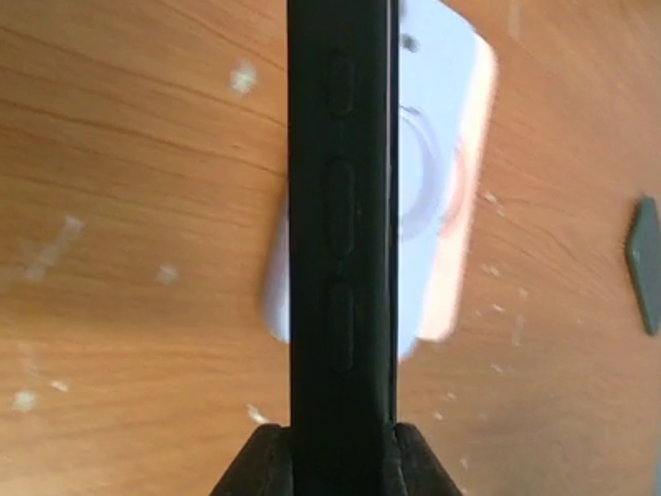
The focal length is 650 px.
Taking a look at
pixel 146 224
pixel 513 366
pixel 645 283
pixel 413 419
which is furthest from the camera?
pixel 645 283

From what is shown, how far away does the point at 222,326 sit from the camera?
0.222m

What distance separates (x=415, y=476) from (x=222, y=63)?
169 mm

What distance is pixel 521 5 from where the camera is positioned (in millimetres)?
380

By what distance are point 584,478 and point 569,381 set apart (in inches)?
4.13

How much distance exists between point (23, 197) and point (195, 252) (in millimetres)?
59

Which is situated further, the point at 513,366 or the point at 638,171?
the point at 638,171

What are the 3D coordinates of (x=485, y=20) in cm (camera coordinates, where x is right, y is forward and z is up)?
(8.4, 34.7, 12.4)

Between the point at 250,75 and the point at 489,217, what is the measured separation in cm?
19.4

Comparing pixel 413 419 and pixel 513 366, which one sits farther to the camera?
pixel 513 366

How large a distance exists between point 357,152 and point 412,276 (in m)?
0.199

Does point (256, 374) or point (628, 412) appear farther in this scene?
point (628, 412)

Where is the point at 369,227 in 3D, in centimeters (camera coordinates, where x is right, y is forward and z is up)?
(0.4, 7.5, 0.2)

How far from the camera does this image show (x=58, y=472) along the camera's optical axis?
0.181m

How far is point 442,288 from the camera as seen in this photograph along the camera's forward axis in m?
0.310

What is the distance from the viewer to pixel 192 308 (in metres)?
0.212

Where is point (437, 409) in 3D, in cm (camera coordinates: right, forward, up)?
(5.6, 34.1, -8.4)

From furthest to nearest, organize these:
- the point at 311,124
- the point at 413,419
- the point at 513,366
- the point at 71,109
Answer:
the point at 513,366, the point at 413,419, the point at 71,109, the point at 311,124

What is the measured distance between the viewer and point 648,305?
0.631 metres

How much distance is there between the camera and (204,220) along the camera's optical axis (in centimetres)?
21.2

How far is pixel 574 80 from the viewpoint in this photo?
17.80 inches

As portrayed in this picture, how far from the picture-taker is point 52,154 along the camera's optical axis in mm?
171

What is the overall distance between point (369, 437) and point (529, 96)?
36.0 cm
